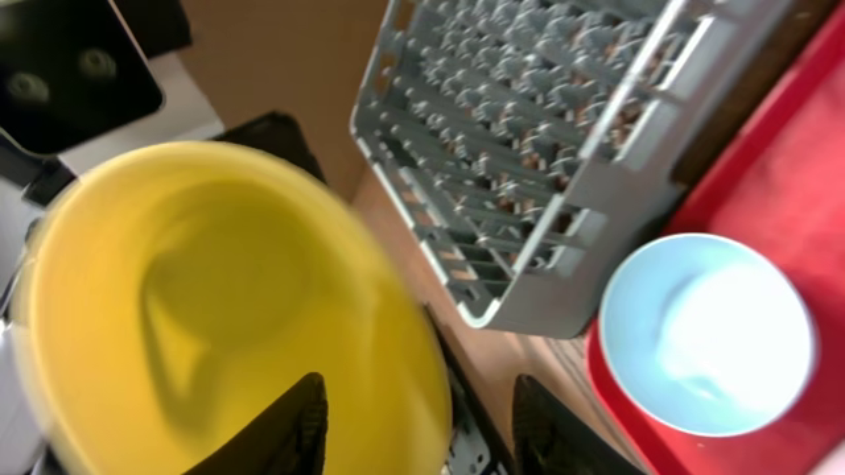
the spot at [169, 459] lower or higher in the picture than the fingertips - Lower
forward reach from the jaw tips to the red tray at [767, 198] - 186 mm
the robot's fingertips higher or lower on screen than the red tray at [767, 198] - Lower
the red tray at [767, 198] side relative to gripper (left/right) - Right
